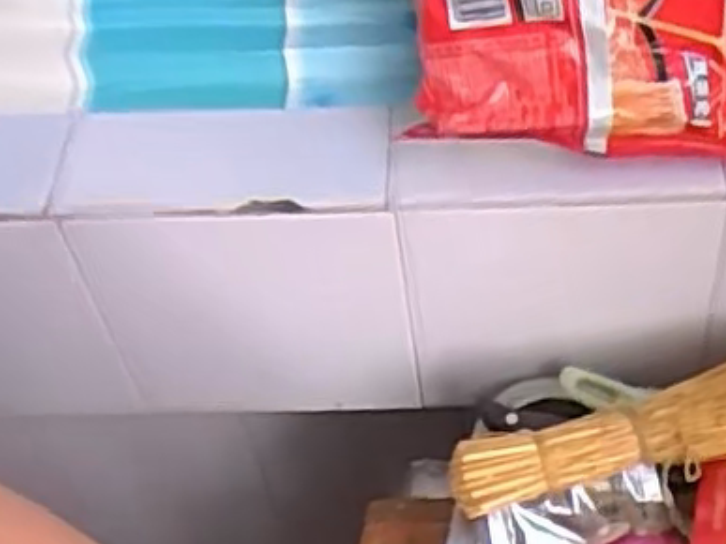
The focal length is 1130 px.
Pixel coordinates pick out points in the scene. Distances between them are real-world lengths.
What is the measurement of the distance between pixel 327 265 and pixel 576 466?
0.491 ft

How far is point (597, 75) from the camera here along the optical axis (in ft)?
1.582

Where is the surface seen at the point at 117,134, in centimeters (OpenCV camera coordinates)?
(-11.2, -6.2, 56.1)

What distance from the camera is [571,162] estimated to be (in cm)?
50.2

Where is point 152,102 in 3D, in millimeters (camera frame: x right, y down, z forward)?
(-98, -79, 579)

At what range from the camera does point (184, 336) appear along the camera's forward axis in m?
0.582

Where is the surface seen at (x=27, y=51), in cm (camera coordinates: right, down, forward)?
(-15.7, -10.2, 58.8)

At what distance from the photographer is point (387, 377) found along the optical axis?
59.7cm

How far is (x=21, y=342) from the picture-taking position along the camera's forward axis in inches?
23.34

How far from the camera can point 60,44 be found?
0.586 metres

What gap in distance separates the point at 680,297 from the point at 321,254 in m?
0.174

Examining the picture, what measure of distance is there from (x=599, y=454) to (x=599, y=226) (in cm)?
10.5

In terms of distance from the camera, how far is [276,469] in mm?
819

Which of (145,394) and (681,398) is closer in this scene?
(681,398)

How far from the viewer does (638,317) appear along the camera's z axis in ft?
1.818

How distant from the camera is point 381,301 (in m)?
0.557

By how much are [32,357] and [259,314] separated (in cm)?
12.1

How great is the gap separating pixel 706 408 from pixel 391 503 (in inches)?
7.00

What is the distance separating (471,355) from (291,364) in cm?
9.3
